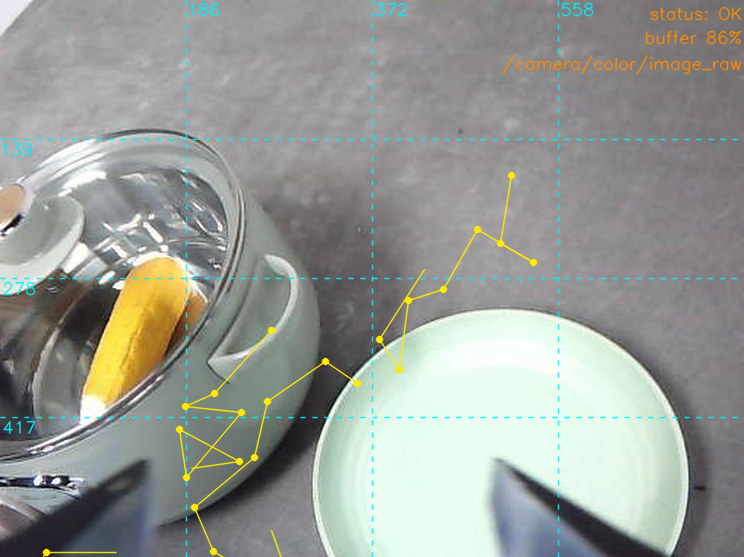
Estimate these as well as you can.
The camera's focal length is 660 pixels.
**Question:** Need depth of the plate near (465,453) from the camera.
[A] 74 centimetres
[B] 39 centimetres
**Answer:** B

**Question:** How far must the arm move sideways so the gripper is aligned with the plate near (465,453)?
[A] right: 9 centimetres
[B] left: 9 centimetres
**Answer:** A

